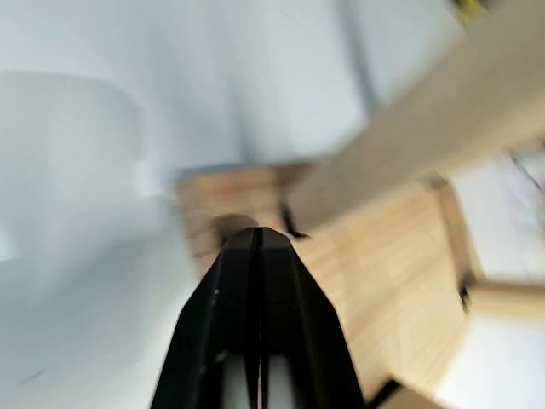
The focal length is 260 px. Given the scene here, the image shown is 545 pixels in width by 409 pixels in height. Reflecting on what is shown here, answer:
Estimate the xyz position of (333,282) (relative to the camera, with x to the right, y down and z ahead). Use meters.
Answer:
(0.037, 0.034, 0.139)

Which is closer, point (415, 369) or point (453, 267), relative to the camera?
point (415, 369)

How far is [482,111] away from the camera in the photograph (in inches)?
2.52

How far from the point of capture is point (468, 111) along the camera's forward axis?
6.6cm

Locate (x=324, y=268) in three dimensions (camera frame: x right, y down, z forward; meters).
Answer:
(0.031, 0.026, 0.137)

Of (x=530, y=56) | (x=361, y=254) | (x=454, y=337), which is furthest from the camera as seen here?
(x=454, y=337)

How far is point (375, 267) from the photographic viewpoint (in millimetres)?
164

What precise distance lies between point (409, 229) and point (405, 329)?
0.073 meters

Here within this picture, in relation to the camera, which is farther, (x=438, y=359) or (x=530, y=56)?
(x=438, y=359)

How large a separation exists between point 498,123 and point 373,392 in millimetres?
143

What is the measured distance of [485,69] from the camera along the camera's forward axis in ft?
0.200

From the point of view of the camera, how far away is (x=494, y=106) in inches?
2.44

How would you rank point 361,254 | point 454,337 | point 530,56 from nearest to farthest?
point 530,56, point 361,254, point 454,337

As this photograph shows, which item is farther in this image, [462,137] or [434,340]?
[434,340]

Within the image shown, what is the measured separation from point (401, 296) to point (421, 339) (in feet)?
0.116

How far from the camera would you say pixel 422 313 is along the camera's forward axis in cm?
18.6

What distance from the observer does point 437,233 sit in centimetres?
22.3

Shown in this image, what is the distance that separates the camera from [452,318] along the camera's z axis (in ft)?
0.690

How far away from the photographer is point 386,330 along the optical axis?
159mm

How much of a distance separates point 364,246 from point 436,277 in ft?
0.308

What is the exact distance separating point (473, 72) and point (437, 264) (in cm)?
19.0

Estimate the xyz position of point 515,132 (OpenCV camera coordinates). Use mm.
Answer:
(61, -21, 62)

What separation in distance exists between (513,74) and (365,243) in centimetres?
11.6
